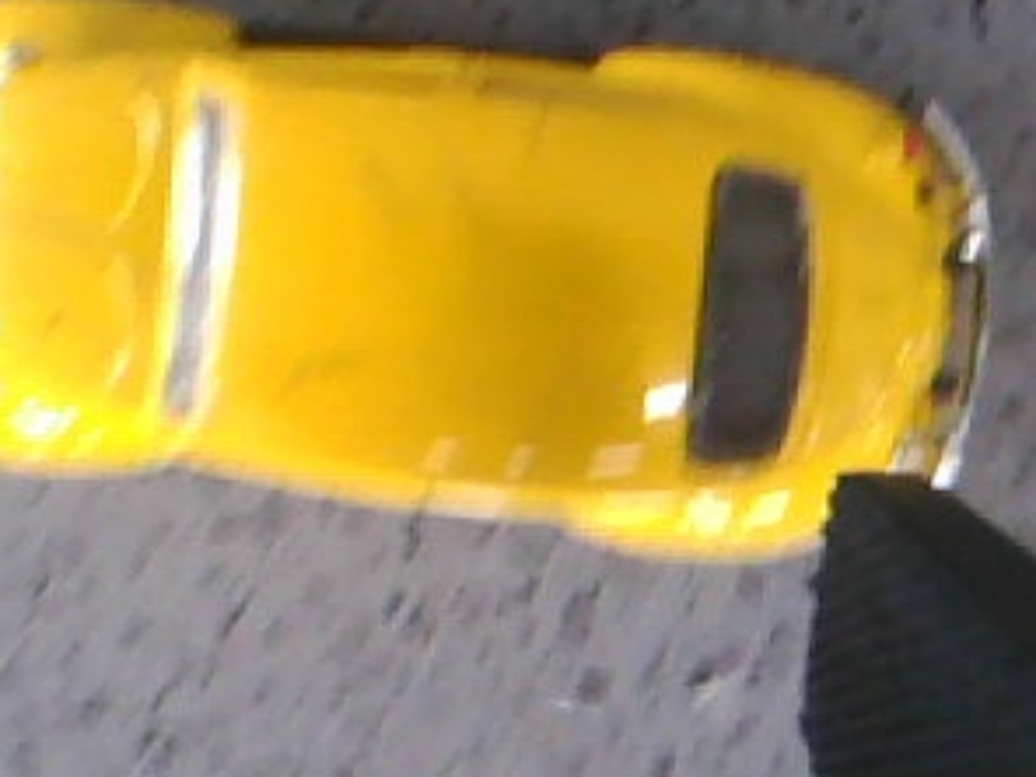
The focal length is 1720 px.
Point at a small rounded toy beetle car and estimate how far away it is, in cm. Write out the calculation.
Pixel: (642, 295)
Edges: (397, 505), (458, 54)
Size in pixels = sqrt((458 - 397)**2 + (505 - 54)**2) = 455 px
Real size ~ 4.1 cm
Depth = focal length * real size / size in pixels = 1720 * 4.1 / 455 = 15.5 cm
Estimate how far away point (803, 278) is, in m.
0.155
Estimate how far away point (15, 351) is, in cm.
16.9
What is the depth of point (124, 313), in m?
0.165
